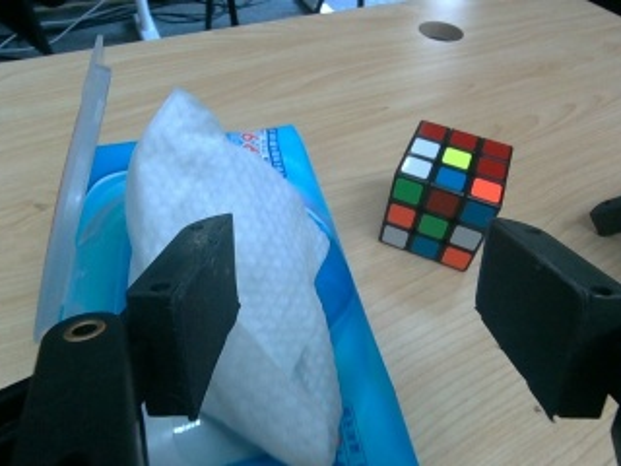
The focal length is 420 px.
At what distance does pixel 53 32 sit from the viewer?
1.619 meters

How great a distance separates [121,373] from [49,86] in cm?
38.6

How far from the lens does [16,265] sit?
0.789ft

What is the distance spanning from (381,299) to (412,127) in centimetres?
17.0

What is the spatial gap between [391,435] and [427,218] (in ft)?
0.424

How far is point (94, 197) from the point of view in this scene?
0.579 feet

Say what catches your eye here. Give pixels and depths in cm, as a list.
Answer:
- cube (445, 195): 21.6 cm

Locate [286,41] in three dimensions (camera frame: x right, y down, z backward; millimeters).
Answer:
(-24, -194, -428)

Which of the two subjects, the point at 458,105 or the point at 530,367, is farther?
the point at 458,105

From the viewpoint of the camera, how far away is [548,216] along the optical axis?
0.927 feet

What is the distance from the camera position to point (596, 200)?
0.295m

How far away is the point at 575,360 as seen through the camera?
0.069 metres

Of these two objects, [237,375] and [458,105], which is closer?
[237,375]

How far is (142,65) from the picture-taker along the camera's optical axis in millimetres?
386

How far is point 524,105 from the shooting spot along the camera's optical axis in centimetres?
37.2

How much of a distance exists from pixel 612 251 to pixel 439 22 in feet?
1.087

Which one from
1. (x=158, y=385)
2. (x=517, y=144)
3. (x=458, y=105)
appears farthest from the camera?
(x=458, y=105)

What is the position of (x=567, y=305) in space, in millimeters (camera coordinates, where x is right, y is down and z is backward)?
(44, 12, -70)
